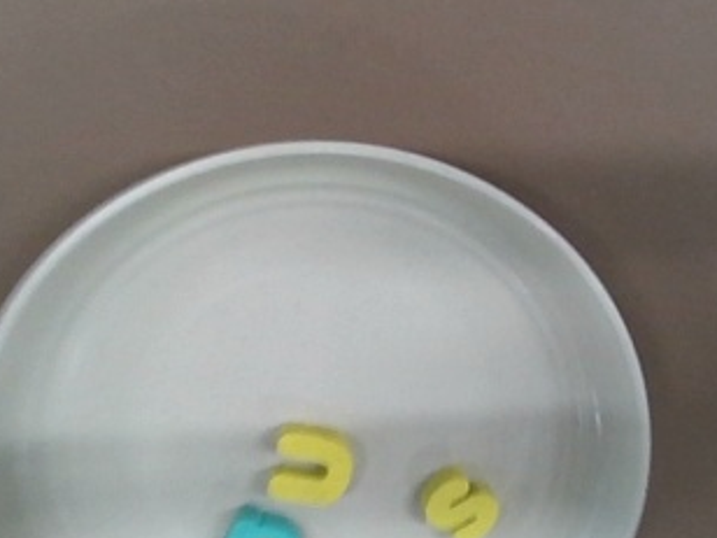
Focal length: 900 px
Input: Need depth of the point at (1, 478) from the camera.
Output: approximately 263 millimetres
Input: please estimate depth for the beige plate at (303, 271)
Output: approximately 264 millimetres
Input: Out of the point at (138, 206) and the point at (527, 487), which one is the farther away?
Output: the point at (527, 487)
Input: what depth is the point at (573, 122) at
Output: approximately 262 millimetres
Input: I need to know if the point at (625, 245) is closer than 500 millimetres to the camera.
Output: yes
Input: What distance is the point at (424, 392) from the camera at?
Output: approximately 277 millimetres
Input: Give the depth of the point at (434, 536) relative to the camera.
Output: approximately 290 millimetres
